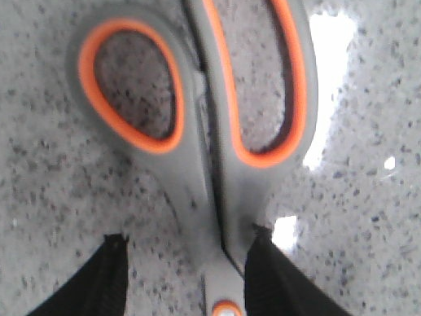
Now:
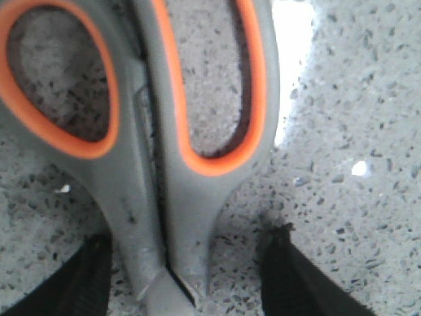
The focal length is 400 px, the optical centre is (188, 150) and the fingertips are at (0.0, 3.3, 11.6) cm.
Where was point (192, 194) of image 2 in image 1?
[243, 184]
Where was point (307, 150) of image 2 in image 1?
[343, 146]
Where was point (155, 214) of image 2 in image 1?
[212, 201]
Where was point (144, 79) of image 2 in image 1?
[203, 87]
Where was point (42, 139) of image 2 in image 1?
[120, 138]
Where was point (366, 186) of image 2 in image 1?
[398, 178]
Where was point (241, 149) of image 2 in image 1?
[284, 145]
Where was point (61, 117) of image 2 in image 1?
[135, 120]
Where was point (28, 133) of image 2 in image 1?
[108, 133]
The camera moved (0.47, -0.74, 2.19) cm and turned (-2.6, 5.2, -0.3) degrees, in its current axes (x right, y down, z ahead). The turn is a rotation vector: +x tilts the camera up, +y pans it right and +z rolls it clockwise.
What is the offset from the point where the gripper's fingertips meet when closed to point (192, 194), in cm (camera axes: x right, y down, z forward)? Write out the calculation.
Same point in image 1: (243, 184)
Lens distortion: small
Corrected for the turn = (243, 184) rotated by (2.6, -5.2, 0.3) degrees = (206, 166)
Disparity in y = 166 - 194 = -28 px
Pixels from centre = 166 - 150 = 16 px
Depth = (focal length * move down - pixels from centre * move ahead) / disparity = (400 * (-0.74) - 16 * 2.19) / (-28) = (-296 - 35.04) / (-28) = -331.04 / (-28) = 11.8 cm
Right of the camera = (x - centre x) * depth / focal length = (192 - 188) * 11.8 / 400 = 0.1 cm
Down from the camera = (y - centre y) * depth / focal length = (194 - 150) * 11.8 / 400 = 1.3 cm
From the fingertips = (right, down, depth) - fingertips = (0.1, 1.3, 11.8) - (0.0, 3.3, 11.6) = (0.1, -2.0, 0.2) cm
Would closing now pinch that exact spot? no
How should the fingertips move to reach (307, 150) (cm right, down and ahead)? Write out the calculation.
Same point in image 1: (343, 146)
Lens distortion: small
Corrected for the turn = (343, 146) rotated by (2.6, -5.2, 0.3) degrees = (303, 129)
Disparity in y = 129 - 150 = -21 px
Pixels from centre = 129 - 150 = -21 px
Depth = (focal length * move down - pixels from centre * move ahead) / disparity = (400 * (-0.74) - (-21) * 2.19) / (-21) = (-296 - (-45.99)) / (-21) = -250.01 / (-21) = 11.9 cm
Right of the camera = (x - centre x) * depth / focal length = (307 - 188) * 11.9 / 400 = 3.5 cm
Down from the camera = (y - centre y) * depth / focal length = (150 - 150) * 11.9 / 400 = 0.0 cm
From the fingertips = (right, down, depth) - fingertips = (3.5, 0.0, 11.9) - (0.0, 3.3, 11.6) = (3.5, -3.3, 0.3) cm
Would closing now pinch that exact spot? no
